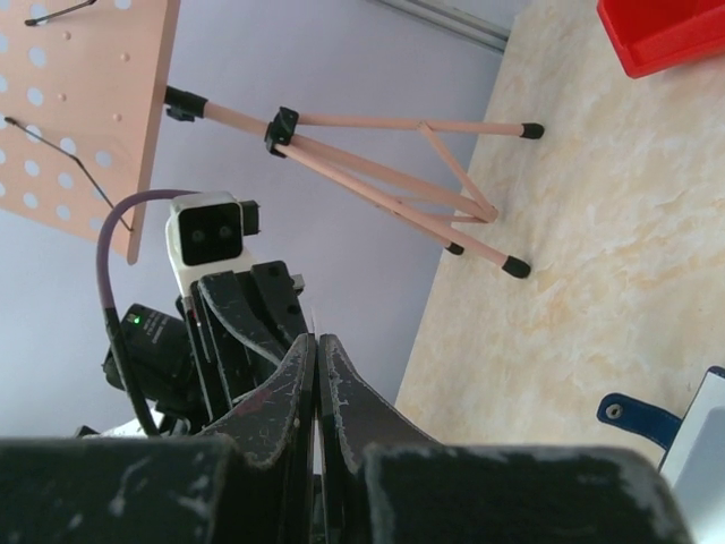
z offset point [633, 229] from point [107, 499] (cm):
37.5
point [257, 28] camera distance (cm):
81.8
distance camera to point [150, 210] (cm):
77.0
